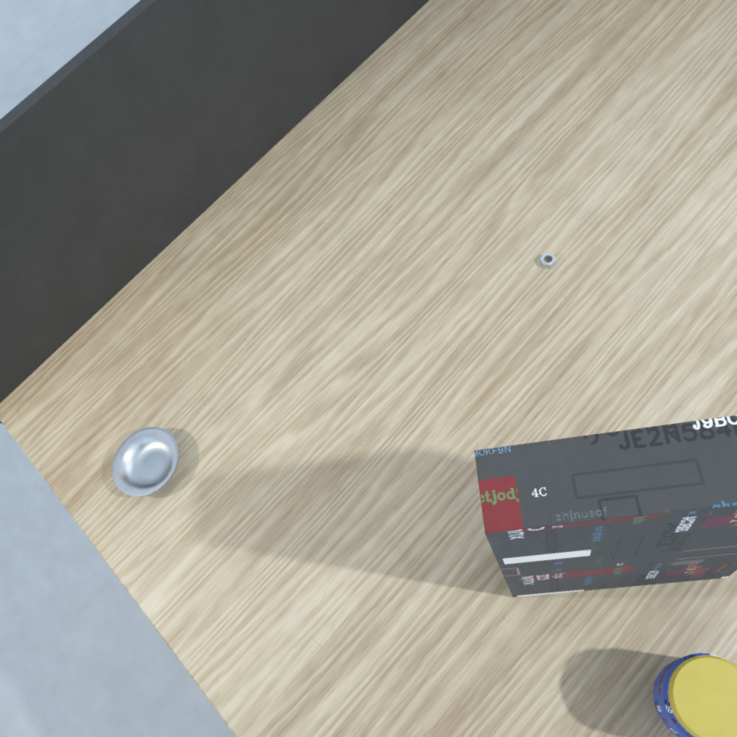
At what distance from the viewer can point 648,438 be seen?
16.72 inches

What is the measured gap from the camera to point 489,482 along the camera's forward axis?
0.437 m

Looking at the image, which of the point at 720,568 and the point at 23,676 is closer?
the point at 720,568

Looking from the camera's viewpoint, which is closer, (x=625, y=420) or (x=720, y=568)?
(x=720, y=568)

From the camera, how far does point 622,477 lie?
1.373ft

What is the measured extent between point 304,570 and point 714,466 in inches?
17.77

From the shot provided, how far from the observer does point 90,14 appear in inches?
100.48

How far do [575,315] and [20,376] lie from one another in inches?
28.91

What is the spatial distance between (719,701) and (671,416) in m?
0.282

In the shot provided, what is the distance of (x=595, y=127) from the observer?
891mm

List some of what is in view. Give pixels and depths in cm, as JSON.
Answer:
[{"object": "bowl", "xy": [145, 461], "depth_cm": 83.3}, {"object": "nut", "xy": [547, 264], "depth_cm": 80.9}]

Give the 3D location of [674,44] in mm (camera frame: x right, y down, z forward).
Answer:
(412, -436, 919)

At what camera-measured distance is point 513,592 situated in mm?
640

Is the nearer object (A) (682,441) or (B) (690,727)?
(A) (682,441)

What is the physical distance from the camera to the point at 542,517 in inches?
16.52

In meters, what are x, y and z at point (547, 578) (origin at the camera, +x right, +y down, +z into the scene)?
(0.153, 0.180, 0.582)

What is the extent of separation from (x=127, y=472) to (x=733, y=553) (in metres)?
0.648

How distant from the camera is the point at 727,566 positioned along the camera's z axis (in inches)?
22.59
